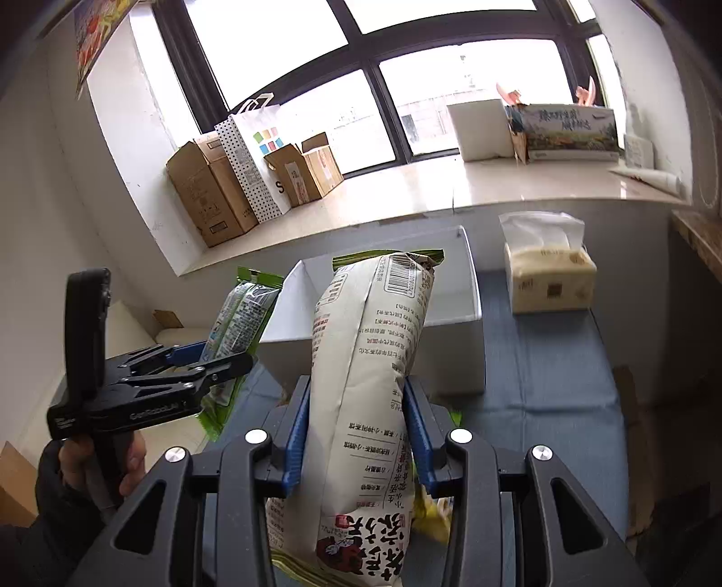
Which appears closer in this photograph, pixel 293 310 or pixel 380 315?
pixel 380 315

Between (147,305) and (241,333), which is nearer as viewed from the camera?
(241,333)

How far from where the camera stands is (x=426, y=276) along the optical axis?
13.6 centimetres

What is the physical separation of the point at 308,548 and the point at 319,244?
1.809 ft

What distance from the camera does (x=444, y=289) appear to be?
446 millimetres

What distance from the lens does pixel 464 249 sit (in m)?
0.39

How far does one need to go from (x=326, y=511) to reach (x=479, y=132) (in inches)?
32.82

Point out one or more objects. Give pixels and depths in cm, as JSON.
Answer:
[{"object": "barcode", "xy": [401, 275], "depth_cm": 13.0}, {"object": "blue cloth-covered table", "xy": [554, 361], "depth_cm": 28.1}, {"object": "stone windowsill", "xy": [405, 203], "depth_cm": 51.7}, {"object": "white dotted paper bag", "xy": [252, 172], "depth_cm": 77.5}]

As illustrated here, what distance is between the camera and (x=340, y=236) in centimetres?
54.0

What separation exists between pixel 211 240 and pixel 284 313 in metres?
0.72

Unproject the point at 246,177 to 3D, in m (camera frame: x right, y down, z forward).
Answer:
(-0.358, -0.444, 0.784)

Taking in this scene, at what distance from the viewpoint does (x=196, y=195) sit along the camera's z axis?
0.80 m

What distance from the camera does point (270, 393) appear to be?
0.42 meters

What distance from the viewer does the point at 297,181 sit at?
2.677 ft

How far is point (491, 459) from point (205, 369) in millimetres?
186

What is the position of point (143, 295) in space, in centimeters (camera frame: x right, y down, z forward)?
(-104.1, -8.2, 107.2)

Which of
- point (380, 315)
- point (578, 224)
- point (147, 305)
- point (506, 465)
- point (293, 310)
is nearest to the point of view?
point (506, 465)

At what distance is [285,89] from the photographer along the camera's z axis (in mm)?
794
